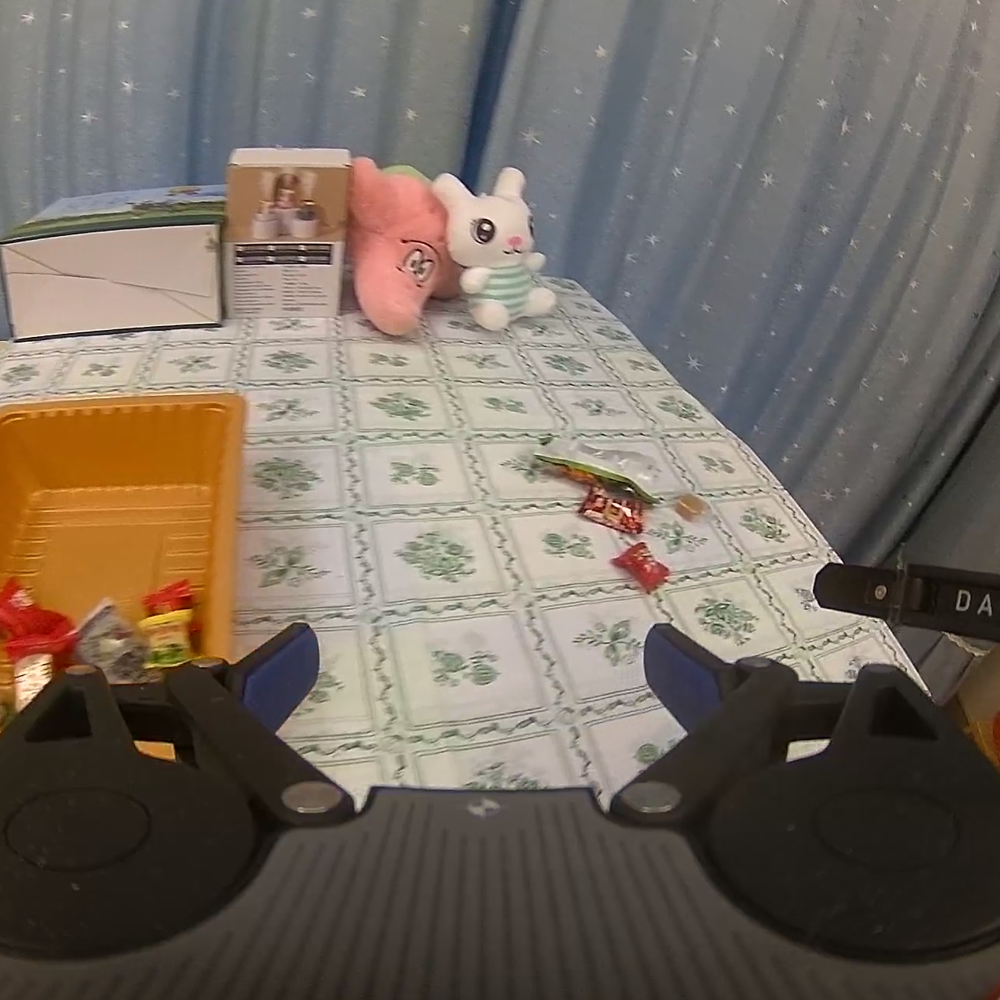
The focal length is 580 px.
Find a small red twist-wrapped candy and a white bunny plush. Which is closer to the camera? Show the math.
Small red twist-wrapped candy: at (637, 558), depth: about 41.0 cm
White bunny plush: at (487, 229), depth: about 60.1 cm
Compare the depths: 41.0 < 60.1
Answer: small red twist-wrapped candy
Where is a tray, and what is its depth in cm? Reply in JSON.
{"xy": [77, 499], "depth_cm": 36.4}
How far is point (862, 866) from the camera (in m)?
0.041
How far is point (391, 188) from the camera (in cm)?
58.8
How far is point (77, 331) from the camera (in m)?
0.521
